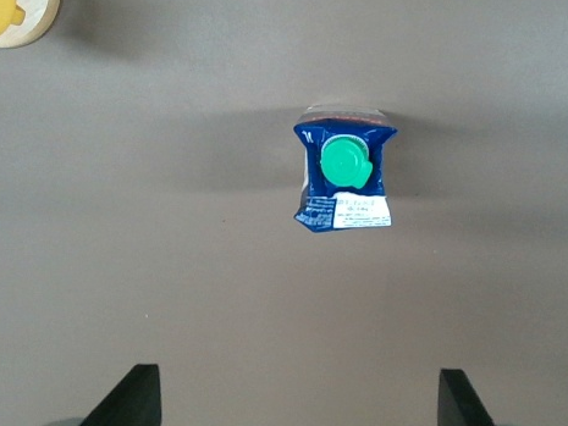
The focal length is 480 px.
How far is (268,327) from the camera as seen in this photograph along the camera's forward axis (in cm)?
57.2

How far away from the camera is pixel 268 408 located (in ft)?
1.98

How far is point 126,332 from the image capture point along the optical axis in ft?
1.94

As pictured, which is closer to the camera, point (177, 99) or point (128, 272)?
point (177, 99)

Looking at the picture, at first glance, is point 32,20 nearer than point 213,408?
Yes

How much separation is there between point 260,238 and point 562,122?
1.144 feet

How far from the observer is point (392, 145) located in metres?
0.50

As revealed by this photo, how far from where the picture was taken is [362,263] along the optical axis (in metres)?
0.54

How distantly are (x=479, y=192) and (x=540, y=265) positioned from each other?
0.12m

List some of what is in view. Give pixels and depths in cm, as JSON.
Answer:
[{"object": "milk", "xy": [346, 169], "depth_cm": 30.6}]

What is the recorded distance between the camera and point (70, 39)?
0.50 meters

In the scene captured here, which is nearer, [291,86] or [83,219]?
[291,86]

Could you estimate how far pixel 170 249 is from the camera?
557 mm

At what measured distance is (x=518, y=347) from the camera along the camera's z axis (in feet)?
1.79

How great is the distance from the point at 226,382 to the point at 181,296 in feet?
0.42

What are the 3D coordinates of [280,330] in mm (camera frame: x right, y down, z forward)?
(-4, 141, 571)

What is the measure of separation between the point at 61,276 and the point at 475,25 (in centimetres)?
53.6

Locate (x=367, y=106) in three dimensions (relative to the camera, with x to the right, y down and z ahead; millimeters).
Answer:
(87, -111, 489)
